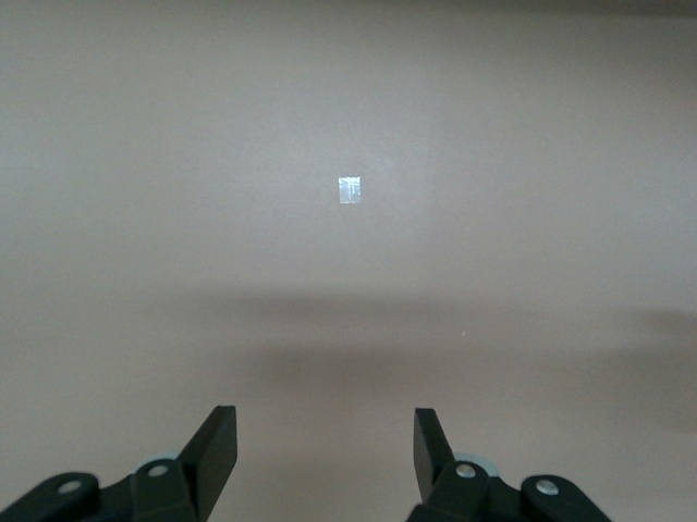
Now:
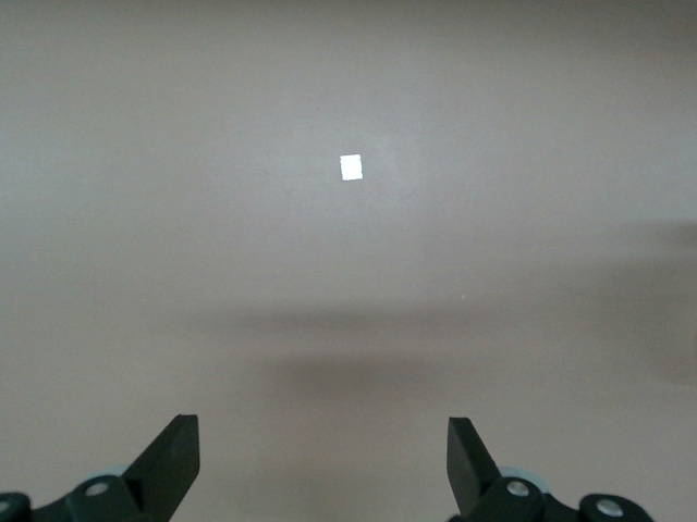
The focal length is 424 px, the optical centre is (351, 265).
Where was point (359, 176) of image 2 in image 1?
[358, 200]
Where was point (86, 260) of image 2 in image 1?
[48, 277]
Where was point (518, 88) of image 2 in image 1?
[533, 115]
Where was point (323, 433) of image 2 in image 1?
[306, 474]
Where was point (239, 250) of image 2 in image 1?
[221, 274]
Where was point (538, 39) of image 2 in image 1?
[556, 64]
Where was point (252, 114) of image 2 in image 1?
[242, 126]
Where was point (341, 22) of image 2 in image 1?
[346, 31]
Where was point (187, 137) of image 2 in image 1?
[169, 147]
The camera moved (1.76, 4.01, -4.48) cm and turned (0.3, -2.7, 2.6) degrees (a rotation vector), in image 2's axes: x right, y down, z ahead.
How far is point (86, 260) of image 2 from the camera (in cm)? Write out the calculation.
Match in image 1: (48, 277)
Lens distortion: small
With the camera's turn undone = (48, 277) rotated by (-0.3, 2.7, -2.6) degrees = (78, 292)
Parallax in y = 292 - 260 = 32 px
Pixels from centre = 292 - 265 = 27 px
Depth = (focal length * move down - pixels from centre * move ahead) / parallax = (424 * 4.01 - 27 * (-4.48)) / 32 = (1700.24 - (-120.96)) / 32 = 1821.2 / 32 = 56.9 cm
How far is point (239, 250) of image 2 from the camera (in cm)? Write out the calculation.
Match in image 1: (221, 274)
Lens distortion: small
With the camera's turn undone = (221, 274) rotated by (-0.3, 2.7, -2.6) degrees = (243, 281)
Parallax in y = 281 - 250 = 31 px
Pixels from centre = 281 - 265 = 16 px
Depth = (focal length * move down - pixels from centre * move ahead) / parallax = (424 * 4.01 - 16 * (-4.48)) / 31 = (1700.24 - (-71.68)) / 31 = 1771.92 / 31 = 57.2 cm
